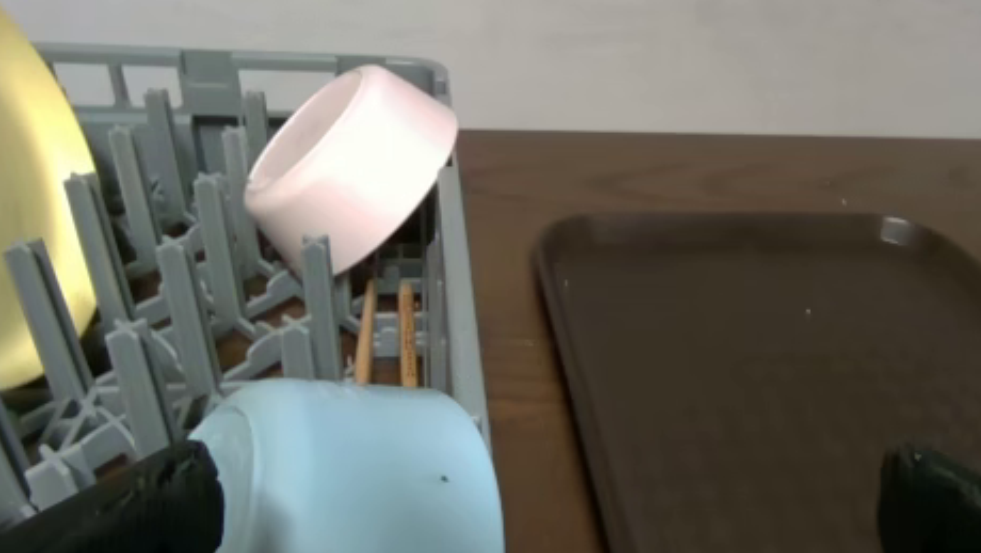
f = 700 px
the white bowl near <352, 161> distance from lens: 12.3 inches
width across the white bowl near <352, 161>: 4.0 inches
